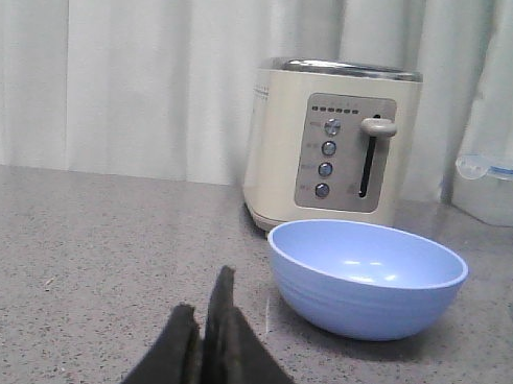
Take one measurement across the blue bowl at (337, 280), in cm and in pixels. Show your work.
True size ≈ 11.5 cm
Edge pixels: (270, 264), (453, 297)
Size in the image = √((453 − 270)² + (297 − 264)²) = 186 px
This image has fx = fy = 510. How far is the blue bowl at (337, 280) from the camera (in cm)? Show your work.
Distance = focal length × true size ÷ size in the image = 510 × 11.5 ÷ 186 = 31.5 cm
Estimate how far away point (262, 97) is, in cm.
54.3
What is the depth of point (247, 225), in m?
0.586
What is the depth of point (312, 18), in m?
0.689
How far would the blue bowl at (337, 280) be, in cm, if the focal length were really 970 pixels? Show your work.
Distance = focal length × true size ÷ size in the image = 970 × 11.5 ÷ 186 = 60.0 cm
